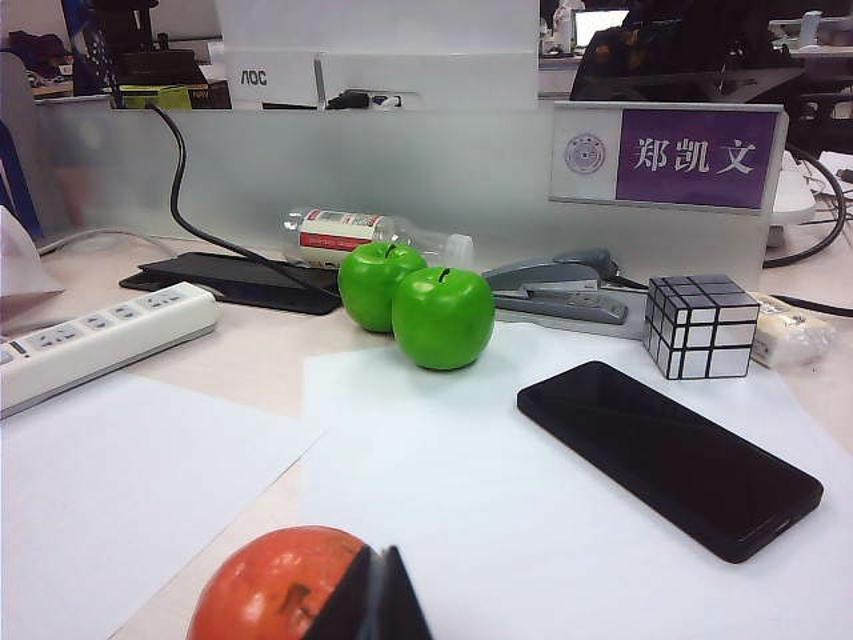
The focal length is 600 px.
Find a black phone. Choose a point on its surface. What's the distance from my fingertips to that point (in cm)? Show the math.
Where the fingertips would meet: at (377, 554), depth ≈ 9.6 cm
Black phone: at (727, 492), depth ≈ 32.1 cm
Ahead = object depth − fingertip depth = 32.1 − 9.6 = 22.5 cm
Right of the fingertips ≈ 16.3 cm
Down from the fingertips ≈ 5.5 cm
Total distance = √(ahead² + right² + down²) = √(22.5² + 16.3² + 5.5²) = 28.3 cm
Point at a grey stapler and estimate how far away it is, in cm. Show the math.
Pixel: (561, 286)
Opposite edges: (555, 256), (555, 316)
Size in pixels = 316 − 256 = 60 px
Physical size ≈ 5.3 cm
Distance from the camera = focal length × physical size ÷ size in pixels = 600 × 5.3 ÷ 60 = 53.0 cm
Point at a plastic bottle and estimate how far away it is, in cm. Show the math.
Pixel: (321, 236)
Opposite edges: (284, 237), (471, 239)
Size in pixels = √((471 − 284)² + (239 − 237)²) = 187 px
Physical size ≈ 20.3 cm
Distance from the camera = focal length × physical size ÷ size in pixels = 600 × 20.3 ÷ 187 = 65.1 cm
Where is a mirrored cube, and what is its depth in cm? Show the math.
Pixel: (700, 320)
Opposite edges: (700, 276), (700, 378)
Size in pixels = 378 − 276 = 102 px
Physical size ≈ 7.7 cm
Distance from the camera = focal length × physical size ÷ size in pixels = 600 × 7.7 ÷ 102 = 45.3 cm
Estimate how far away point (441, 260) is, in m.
0.613
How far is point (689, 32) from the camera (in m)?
1.377
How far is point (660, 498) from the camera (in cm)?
32.4
